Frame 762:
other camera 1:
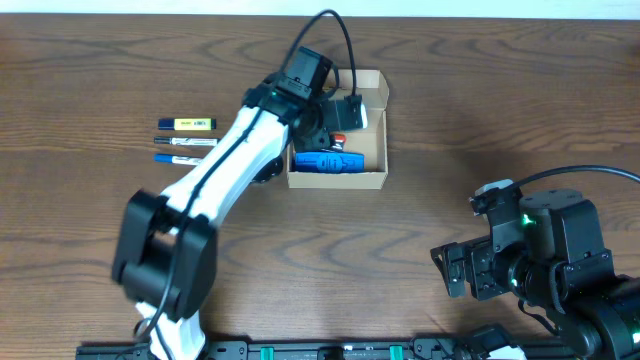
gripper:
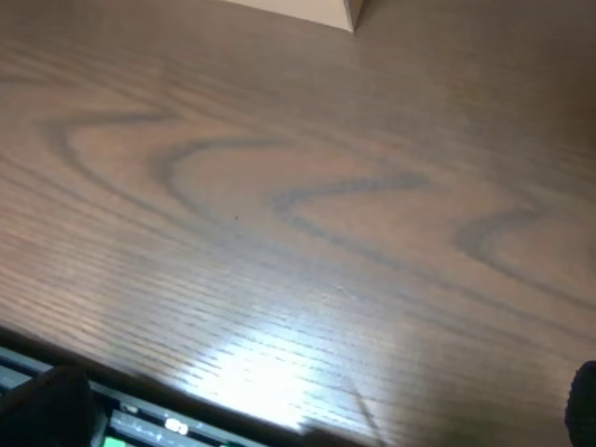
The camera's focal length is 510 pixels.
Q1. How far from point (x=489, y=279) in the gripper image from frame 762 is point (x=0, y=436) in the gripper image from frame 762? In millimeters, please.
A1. Around 321 mm

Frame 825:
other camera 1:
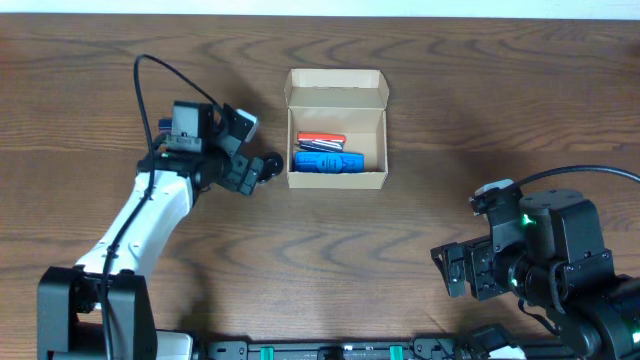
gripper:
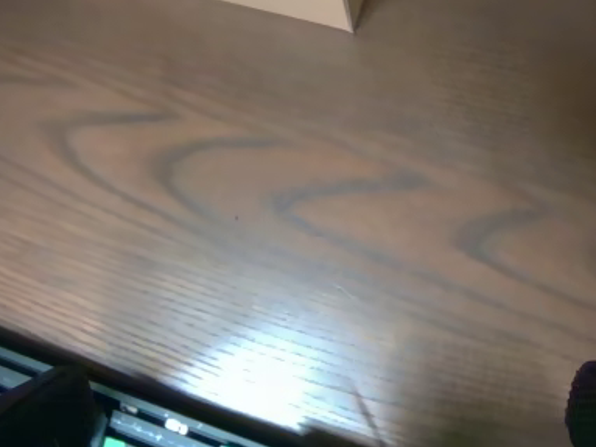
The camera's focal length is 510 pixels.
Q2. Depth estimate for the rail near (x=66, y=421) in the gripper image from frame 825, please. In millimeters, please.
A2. Around 92 mm

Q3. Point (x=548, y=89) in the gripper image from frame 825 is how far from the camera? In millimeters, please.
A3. Around 341 mm

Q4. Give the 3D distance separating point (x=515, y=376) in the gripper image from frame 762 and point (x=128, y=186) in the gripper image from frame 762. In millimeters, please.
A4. Around 317 mm

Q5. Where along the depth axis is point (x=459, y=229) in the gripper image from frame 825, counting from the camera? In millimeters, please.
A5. Around 349 mm

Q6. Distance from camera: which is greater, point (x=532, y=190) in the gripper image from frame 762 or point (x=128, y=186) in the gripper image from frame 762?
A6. Point (x=128, y=186) in the gripper image from frame 762

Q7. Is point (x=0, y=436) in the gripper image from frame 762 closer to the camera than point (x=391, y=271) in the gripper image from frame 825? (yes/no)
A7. Yes

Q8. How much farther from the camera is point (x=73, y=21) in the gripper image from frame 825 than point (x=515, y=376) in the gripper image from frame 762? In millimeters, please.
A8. 77 mm

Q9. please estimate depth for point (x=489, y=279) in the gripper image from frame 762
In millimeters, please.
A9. Around 344 mm

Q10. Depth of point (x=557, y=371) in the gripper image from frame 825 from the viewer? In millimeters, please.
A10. Around 333 mm

